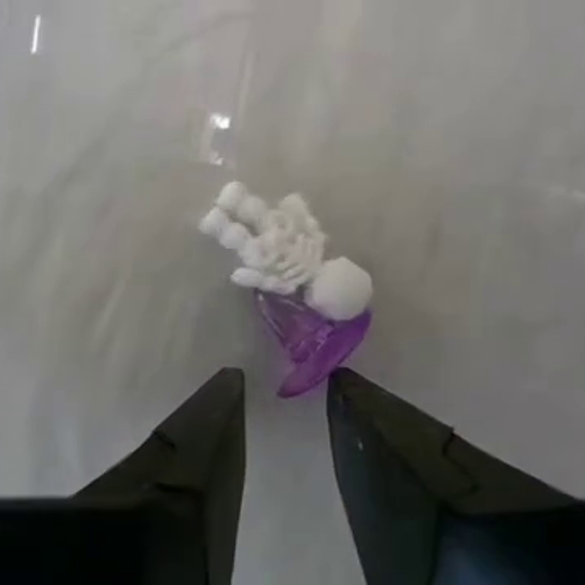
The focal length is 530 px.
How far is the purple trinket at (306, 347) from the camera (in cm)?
11.1
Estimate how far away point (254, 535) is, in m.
0.12
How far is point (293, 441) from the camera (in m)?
0.12
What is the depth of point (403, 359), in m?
0.12
